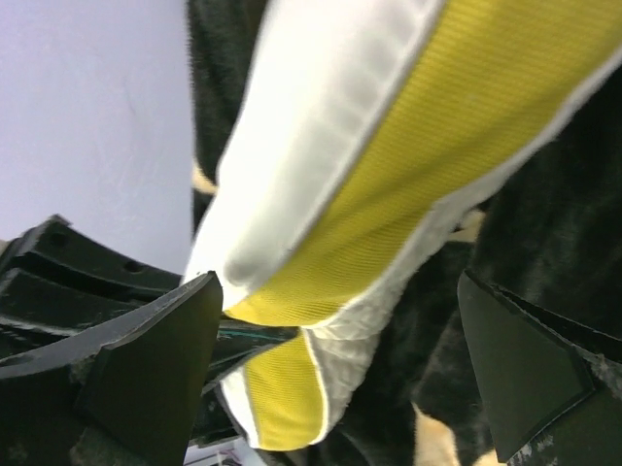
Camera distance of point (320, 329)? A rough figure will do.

20 centimeters

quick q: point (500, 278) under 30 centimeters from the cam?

yes

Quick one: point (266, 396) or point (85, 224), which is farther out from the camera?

point (85, 224)

